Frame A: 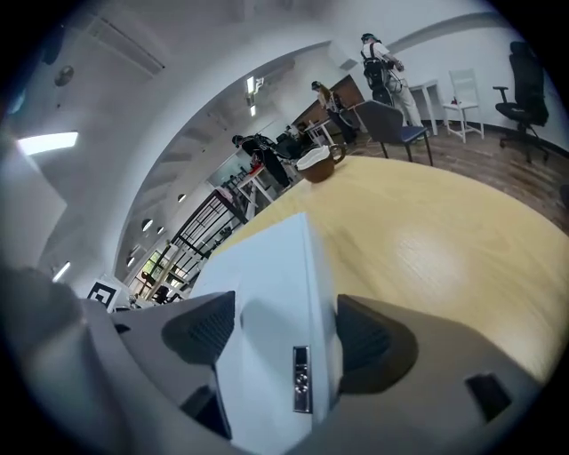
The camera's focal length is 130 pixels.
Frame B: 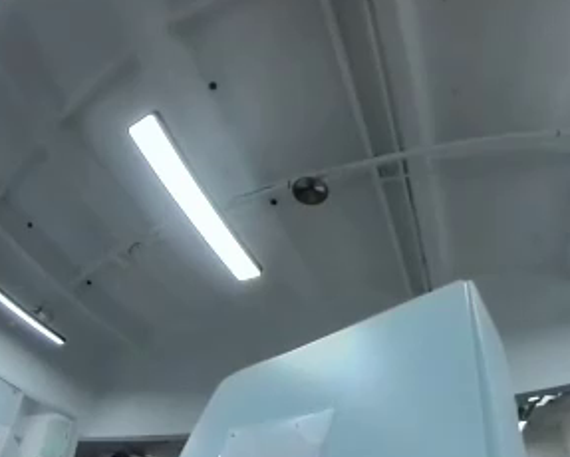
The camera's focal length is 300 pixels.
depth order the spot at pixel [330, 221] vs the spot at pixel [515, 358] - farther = spot at pixel [330, 221]
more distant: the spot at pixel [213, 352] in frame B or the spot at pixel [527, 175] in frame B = spot at pixel [213, 352] in frame B
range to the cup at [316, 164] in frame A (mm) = 309
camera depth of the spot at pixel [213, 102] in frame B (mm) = 2500
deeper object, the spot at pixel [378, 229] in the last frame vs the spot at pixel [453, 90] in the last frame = spot at pixel [378, 229] in the last frame
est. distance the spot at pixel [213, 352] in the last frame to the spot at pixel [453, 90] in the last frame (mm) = 3838
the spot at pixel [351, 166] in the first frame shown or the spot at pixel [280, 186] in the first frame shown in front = spot at pixel [351, 166] in the first frame shown
